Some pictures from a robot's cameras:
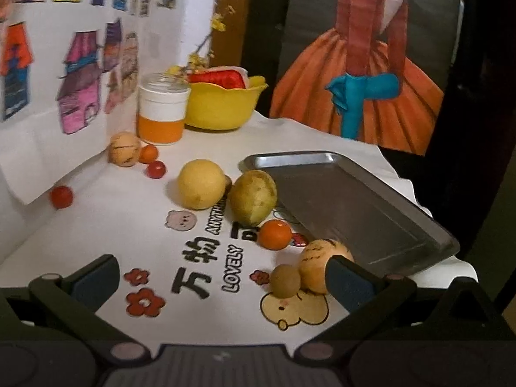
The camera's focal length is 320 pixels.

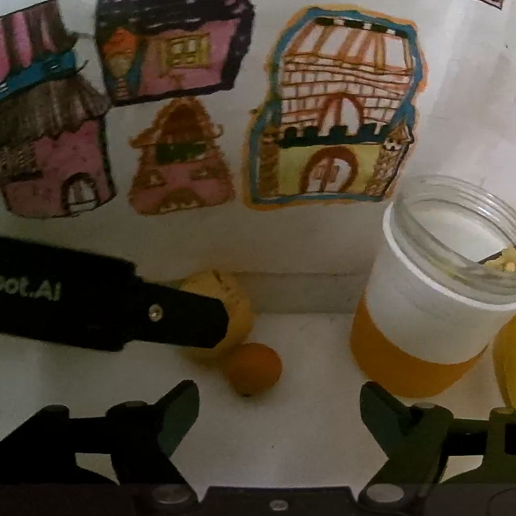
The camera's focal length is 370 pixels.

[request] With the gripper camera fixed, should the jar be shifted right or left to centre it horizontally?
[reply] left
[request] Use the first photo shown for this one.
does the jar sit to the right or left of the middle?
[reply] left
